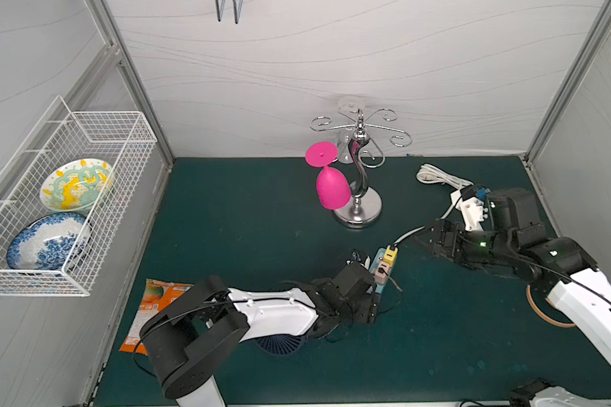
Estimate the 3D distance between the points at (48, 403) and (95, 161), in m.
0.478
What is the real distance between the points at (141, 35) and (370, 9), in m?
0.575
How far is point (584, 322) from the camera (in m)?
0.490
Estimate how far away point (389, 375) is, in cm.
81.9
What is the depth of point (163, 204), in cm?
113.5
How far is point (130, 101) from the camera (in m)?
1.057
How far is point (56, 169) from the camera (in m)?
0.703
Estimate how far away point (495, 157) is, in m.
1.221
